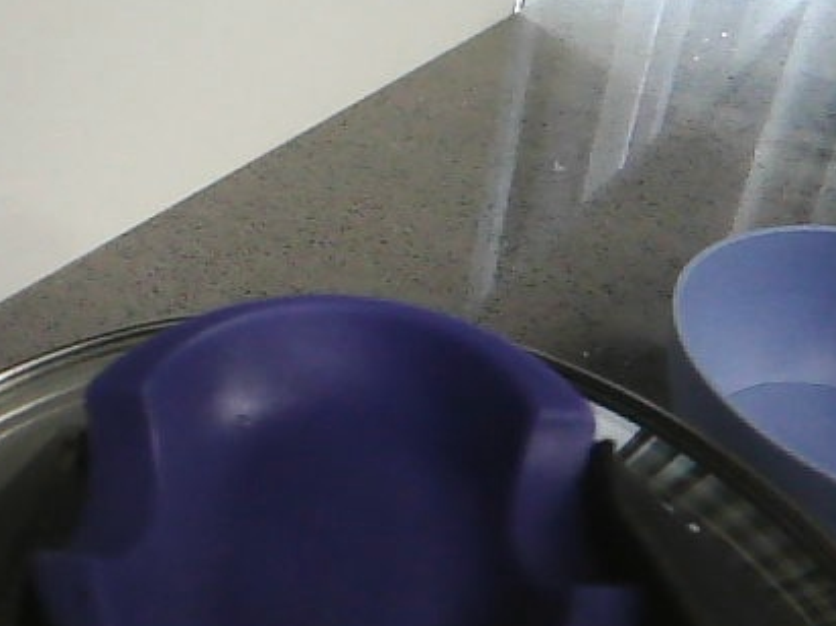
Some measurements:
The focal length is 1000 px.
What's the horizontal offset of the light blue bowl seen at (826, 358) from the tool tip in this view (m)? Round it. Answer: right: 0.19 metres
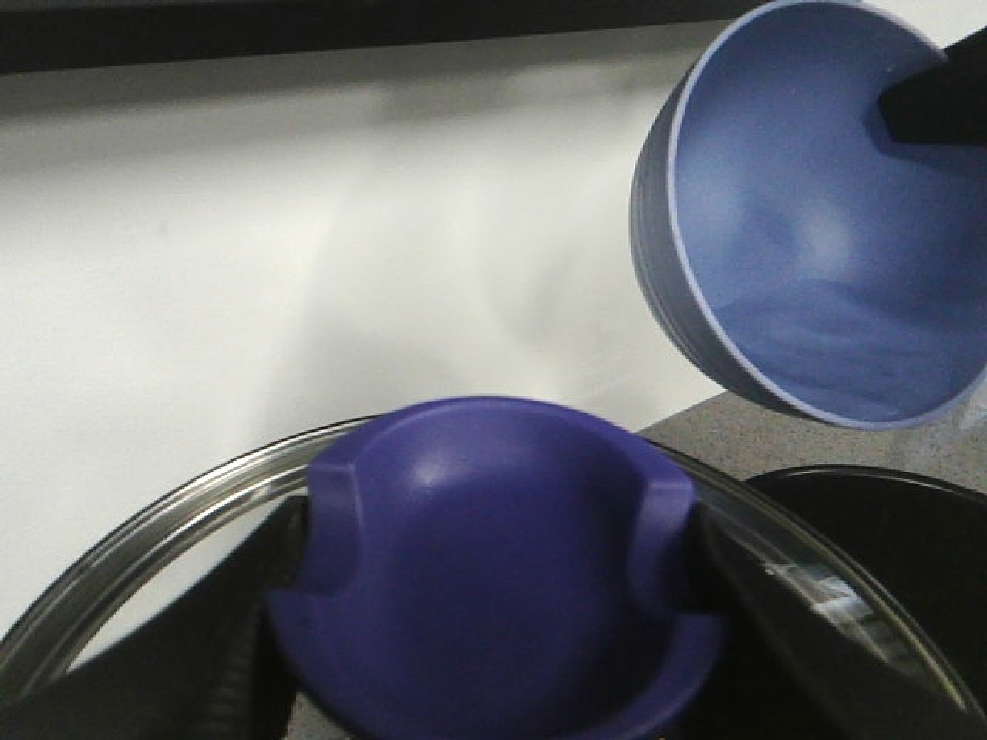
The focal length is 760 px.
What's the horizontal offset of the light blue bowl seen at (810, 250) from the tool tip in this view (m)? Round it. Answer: right: 0.12 metres
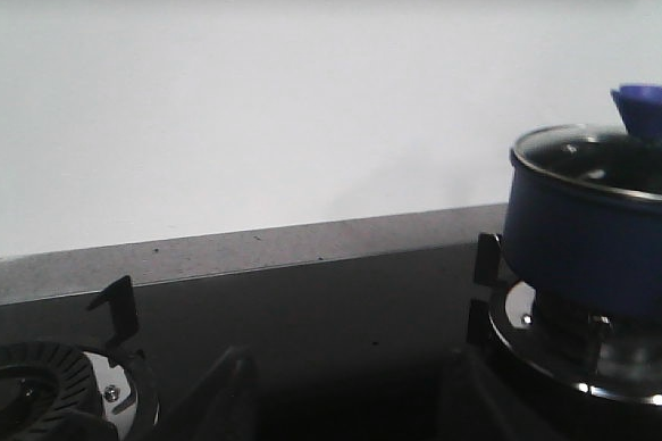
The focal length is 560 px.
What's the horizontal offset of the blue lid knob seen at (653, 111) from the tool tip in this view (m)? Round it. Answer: right: 0.19 metres
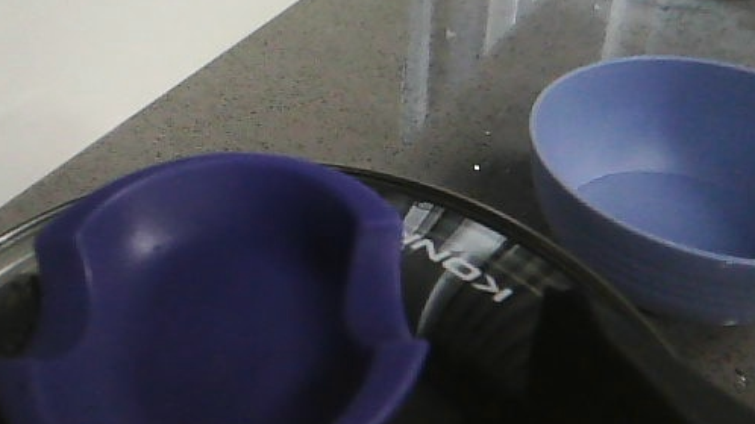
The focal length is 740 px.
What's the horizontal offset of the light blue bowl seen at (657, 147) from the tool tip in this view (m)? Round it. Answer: right: 0.19 metres
